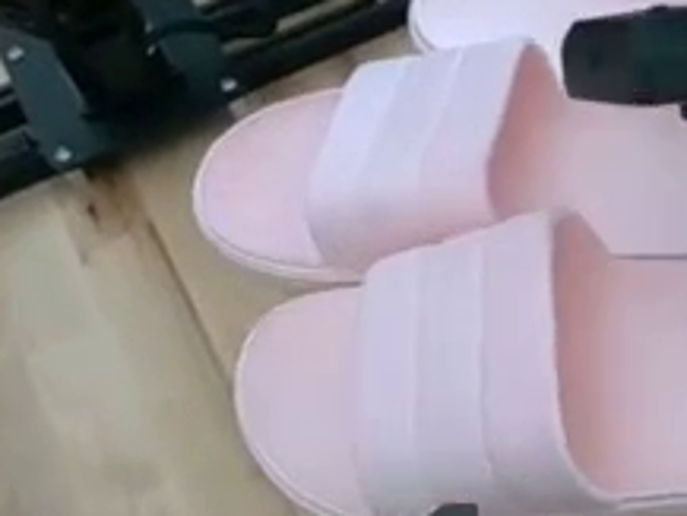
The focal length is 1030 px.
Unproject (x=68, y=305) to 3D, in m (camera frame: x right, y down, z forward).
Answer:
(-0.154, 0.030, 0.641)

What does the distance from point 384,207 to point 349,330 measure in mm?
45

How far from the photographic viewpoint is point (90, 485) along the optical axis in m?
0.560

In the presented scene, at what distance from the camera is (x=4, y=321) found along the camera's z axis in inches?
25.32

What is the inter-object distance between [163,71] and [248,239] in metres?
0.331

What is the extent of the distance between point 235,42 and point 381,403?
0.471 meters

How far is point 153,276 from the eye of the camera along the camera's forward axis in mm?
641

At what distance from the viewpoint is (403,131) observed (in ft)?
1.254

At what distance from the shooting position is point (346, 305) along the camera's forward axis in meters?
0.366

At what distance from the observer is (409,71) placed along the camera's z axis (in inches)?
16.02

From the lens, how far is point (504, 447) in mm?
295

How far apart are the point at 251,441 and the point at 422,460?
65mm

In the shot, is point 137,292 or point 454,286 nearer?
point 454,286

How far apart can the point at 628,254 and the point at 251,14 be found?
1.490ft

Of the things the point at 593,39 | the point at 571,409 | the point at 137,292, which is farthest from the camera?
the point at 137,292

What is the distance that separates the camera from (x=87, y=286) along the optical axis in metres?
0.647

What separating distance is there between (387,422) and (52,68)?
1.558 ft

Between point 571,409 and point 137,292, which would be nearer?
point 571,409

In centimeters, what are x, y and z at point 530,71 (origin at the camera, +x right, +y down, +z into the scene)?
(7.0, -7.0, 38.5)

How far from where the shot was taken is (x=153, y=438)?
22.41 inches

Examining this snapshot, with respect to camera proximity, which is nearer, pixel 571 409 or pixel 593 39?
pixel 593 39

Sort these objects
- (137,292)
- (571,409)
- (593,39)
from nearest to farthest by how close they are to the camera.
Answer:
(593,39) < (571,409) < (137,292)

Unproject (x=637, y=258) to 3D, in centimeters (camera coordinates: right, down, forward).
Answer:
(10.4, -0.1, 35.3)
